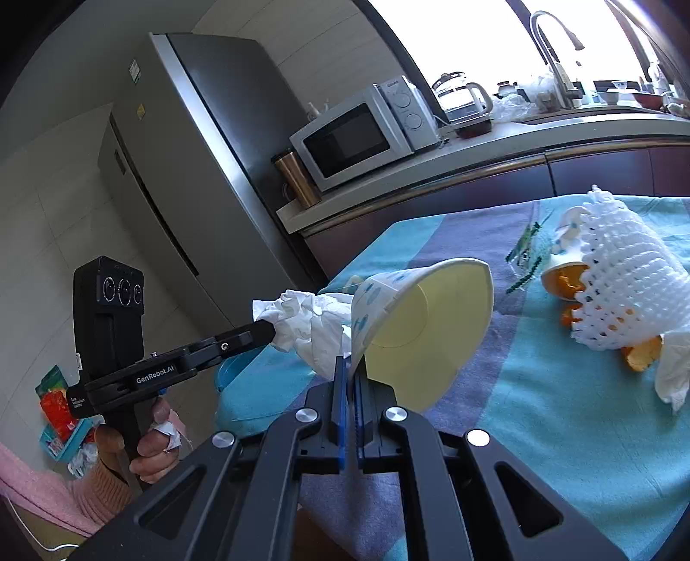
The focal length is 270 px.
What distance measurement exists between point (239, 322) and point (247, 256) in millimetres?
402

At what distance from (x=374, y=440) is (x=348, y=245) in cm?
72.5

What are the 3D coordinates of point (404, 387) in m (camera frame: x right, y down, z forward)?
(0.034, 0.052, 0.149)

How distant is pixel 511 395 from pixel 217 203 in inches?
33.63

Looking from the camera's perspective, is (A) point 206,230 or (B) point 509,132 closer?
(B) point 509,132

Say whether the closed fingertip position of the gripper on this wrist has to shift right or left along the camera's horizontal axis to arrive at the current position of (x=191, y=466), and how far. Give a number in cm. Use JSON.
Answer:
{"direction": "left", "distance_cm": 4.4}

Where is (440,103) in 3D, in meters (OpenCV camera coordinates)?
(0.354, -0.746, 0.765)

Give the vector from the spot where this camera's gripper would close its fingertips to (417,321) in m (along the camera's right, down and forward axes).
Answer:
(0.042, -0.022, 0.031)

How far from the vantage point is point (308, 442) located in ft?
0.236

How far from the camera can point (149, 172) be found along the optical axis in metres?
0.735

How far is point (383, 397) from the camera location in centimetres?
9.4

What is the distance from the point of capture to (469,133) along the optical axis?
62.1 centimetres

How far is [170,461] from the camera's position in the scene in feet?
0.473

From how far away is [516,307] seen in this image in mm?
198

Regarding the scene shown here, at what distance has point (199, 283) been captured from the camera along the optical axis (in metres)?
1.042

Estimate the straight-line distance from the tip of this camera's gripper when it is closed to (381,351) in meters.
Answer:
0.038

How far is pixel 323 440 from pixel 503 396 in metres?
0.134

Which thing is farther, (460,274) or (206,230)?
(206,230)

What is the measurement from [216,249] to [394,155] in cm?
67.7

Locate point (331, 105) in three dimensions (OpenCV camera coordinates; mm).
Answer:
(-67, -834, 917)

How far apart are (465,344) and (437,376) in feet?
0.086

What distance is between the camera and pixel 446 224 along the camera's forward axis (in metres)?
0.399

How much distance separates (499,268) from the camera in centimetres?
25.1

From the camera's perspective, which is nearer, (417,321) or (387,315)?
(387,315)

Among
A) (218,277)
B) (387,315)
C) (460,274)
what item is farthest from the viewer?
(218,277)

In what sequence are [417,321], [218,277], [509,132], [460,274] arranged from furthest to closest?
[218,277] → [509,132] → [417,321] → [460,274]

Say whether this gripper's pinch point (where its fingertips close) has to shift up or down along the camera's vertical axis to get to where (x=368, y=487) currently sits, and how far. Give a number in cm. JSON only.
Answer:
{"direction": "down", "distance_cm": 8.6}
